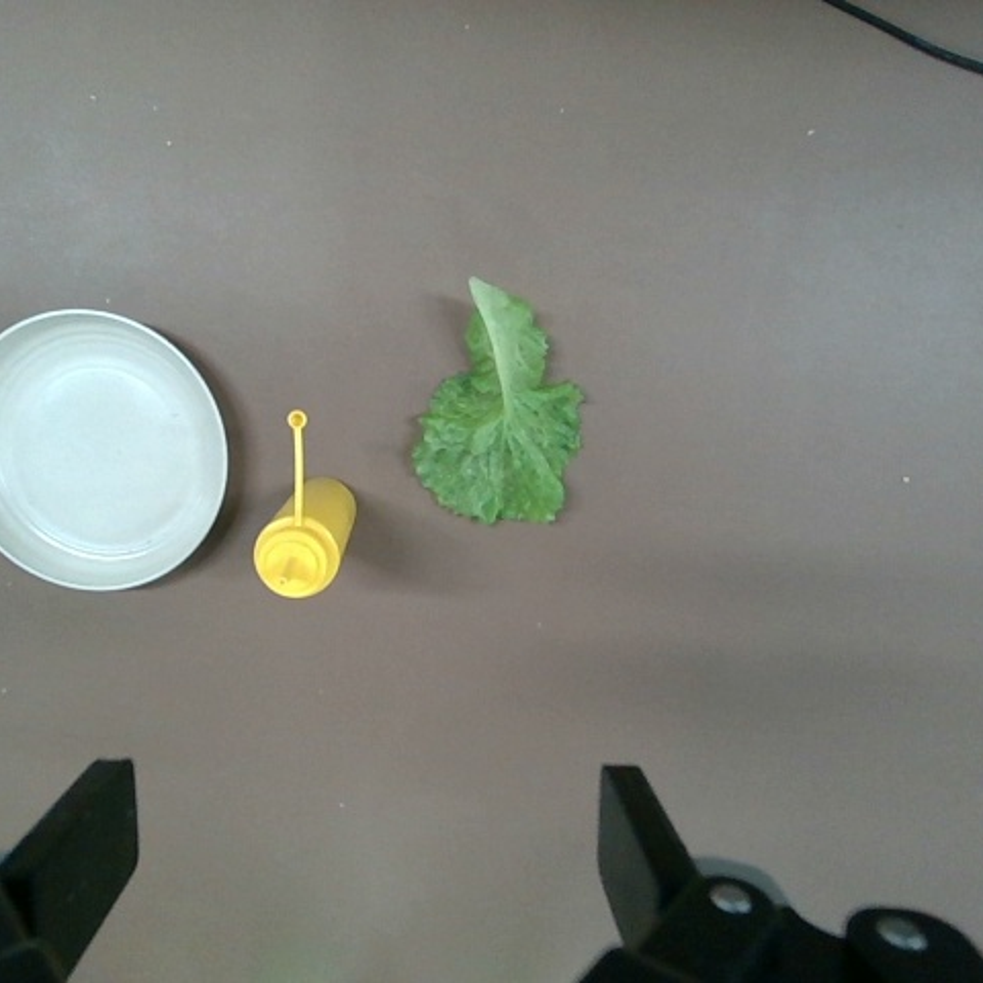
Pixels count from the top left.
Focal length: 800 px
Sweeping the gripper from the image's right edge toward its left edge, which object does it meet first, the yellow squeeze bottle near 302,543 or the leaf? -> The leaf
To swap the leaf and the yellow squeeze bottle near 302,543, which way should someone at the camera slide the yellow squeeze bottle near 302,543, left or right? -> Right
